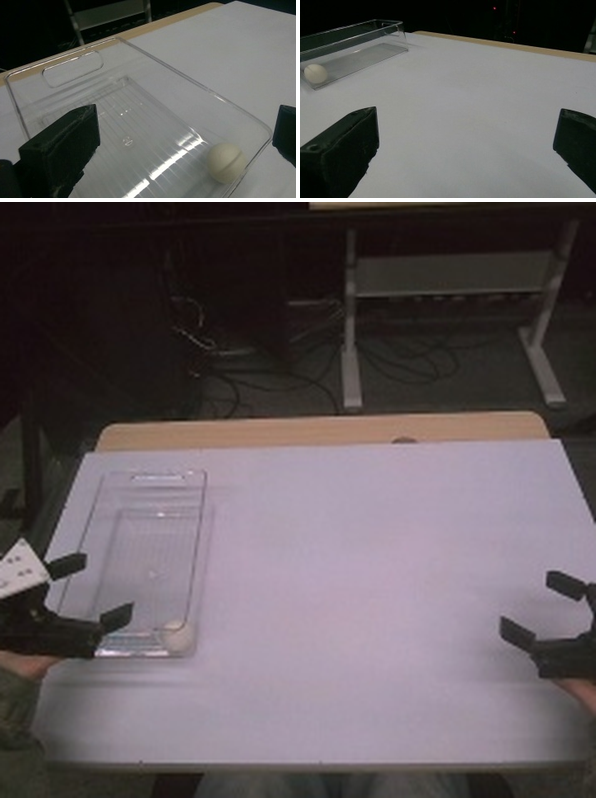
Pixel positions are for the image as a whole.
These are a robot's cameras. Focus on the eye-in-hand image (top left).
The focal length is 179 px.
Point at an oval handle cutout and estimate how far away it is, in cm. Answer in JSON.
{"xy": [72, 69], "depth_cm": 31.6}
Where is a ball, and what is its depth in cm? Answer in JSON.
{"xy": [225, 161], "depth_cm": 16.9}
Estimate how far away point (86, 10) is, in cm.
157.3
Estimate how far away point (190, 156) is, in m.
0.221
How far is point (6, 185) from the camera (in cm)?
4.5
